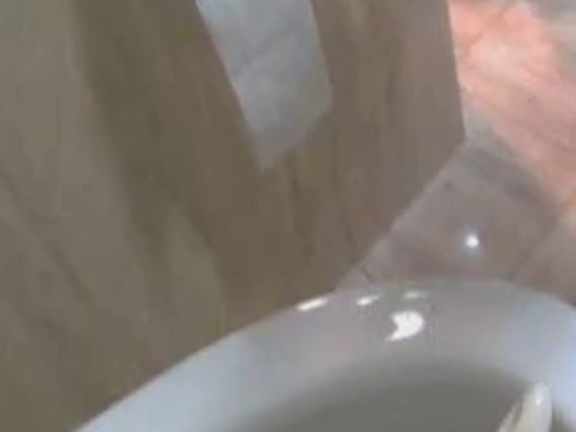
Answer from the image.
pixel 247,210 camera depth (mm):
753
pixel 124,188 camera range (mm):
661
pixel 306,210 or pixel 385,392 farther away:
pixel 306,210
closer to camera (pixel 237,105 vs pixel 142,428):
pixel 142,428
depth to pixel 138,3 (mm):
621
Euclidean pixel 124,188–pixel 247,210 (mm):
143
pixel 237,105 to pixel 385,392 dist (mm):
387
